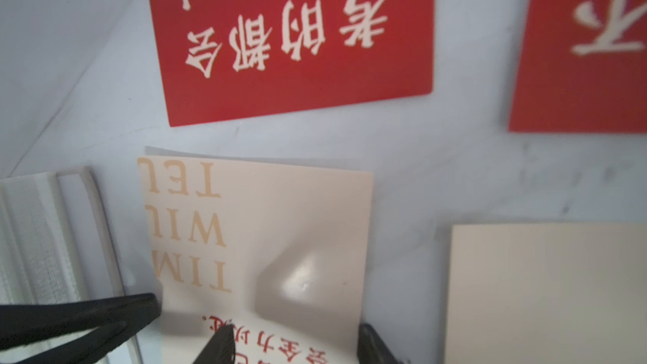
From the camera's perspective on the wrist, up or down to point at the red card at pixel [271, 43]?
up
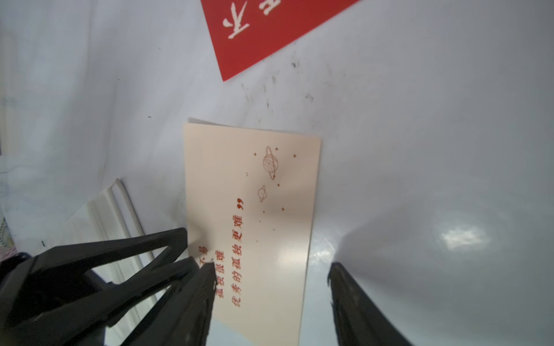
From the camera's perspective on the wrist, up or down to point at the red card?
up
